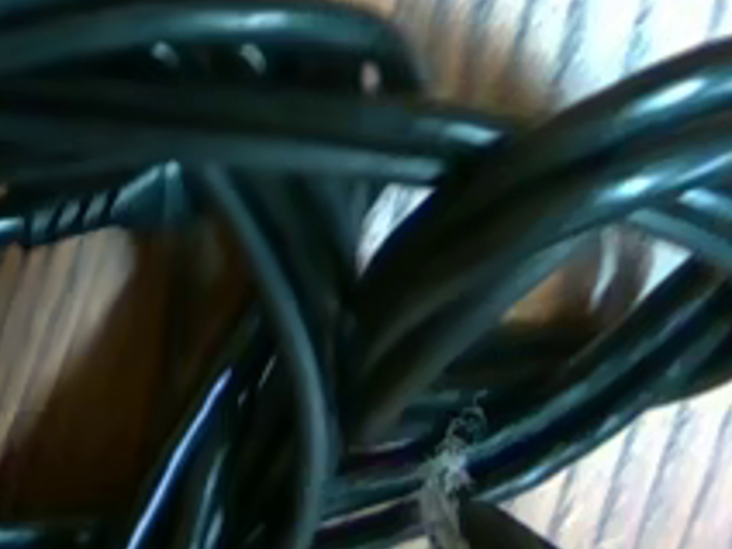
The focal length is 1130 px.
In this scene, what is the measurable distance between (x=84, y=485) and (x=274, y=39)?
0.216 feet

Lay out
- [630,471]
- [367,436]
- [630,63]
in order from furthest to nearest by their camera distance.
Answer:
[630,471], [630,63], [367,436]

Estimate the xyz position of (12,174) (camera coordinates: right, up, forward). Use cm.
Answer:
(-3.5, 1.0, 10.9)

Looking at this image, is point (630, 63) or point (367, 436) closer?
point (367, 436)

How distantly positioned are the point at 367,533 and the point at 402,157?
5.2 cm

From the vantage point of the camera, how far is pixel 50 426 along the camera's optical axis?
13.9 centimetres

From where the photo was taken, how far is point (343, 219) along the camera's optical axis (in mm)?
123

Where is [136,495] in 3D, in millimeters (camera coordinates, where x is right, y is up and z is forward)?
(-27, -26, 132)

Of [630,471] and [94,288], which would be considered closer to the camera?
[94,288]

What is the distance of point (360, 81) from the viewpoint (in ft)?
0.391

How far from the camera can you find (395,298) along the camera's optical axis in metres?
0.122

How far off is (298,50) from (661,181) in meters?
0.036

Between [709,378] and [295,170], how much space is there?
0.197 ft

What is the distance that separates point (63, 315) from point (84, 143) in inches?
1.33

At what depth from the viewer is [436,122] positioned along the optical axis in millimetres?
115

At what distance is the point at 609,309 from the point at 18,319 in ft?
0.245

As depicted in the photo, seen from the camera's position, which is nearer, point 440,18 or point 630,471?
point 440,18

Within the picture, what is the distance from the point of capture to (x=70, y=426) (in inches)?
5.50

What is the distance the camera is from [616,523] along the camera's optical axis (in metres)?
0.175

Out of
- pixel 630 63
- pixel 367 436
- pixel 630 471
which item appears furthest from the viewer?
pixel 630 471

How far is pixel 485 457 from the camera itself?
0.472ft

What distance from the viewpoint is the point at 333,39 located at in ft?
0.369

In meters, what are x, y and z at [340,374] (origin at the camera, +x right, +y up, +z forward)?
(-0.003, -0.011, 0.126)
